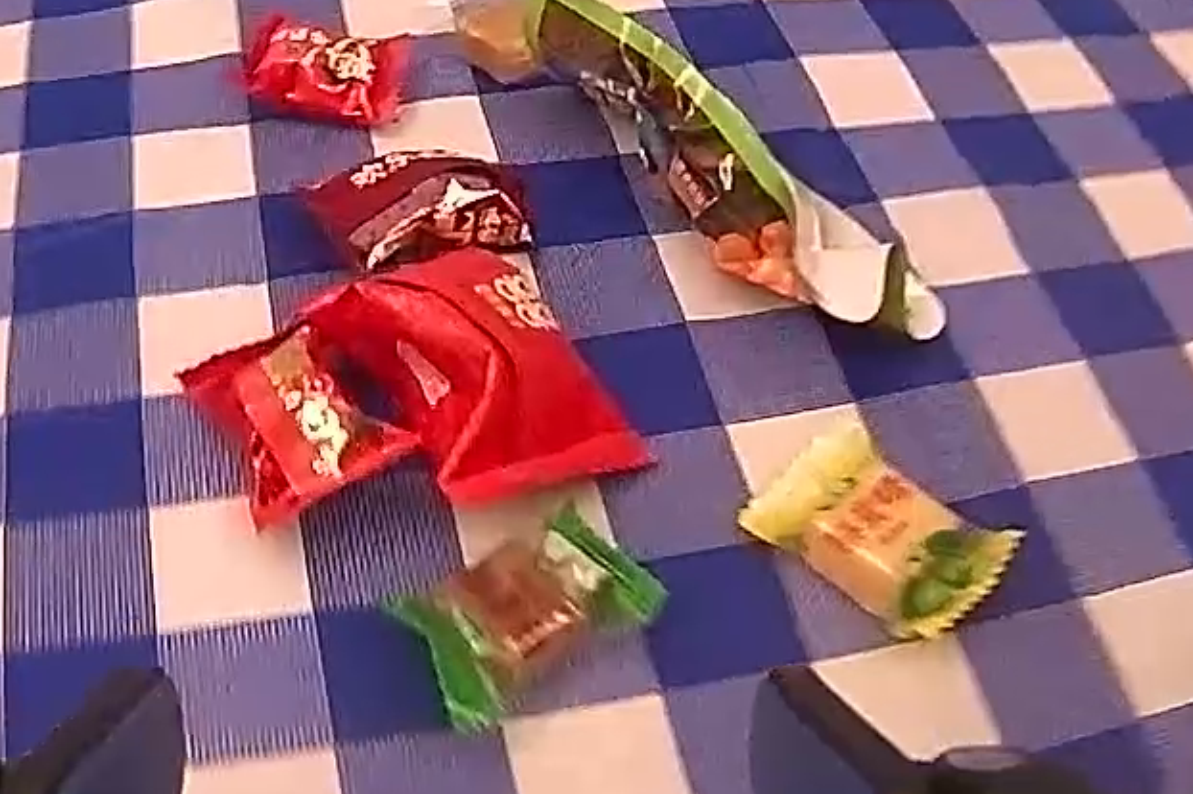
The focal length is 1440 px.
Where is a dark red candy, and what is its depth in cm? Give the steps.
Location: (426, 208)
Edges: (316, 222), (524, 195)
Size in pixels = √((524 - 316)² + (222 - 195)²) = 210 px
Real size ≈ 4.5 cm
Distance from the camera = focal length × real size / size in pixels = 1440 × 4.5 / 210 = 30.9 cm
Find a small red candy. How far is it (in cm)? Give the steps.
Location: (325, 68)
Edges: (244, 59), (407, 86)
Size in pixels = √((407 - 244)² + (86 - 59)²) = 165 px
Real size ≈ 3.9 cm
Distance from the camera = focal length × real size / size in pixels = 1440 × 3.9 / 165 = 34.0 cm
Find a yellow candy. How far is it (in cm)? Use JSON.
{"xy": [881, 553], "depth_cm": 24.5}
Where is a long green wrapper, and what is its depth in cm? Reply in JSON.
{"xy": [704, 160], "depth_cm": 29.8}
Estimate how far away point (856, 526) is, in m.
0.25
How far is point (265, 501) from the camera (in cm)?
25.9
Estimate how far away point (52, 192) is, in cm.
32.2
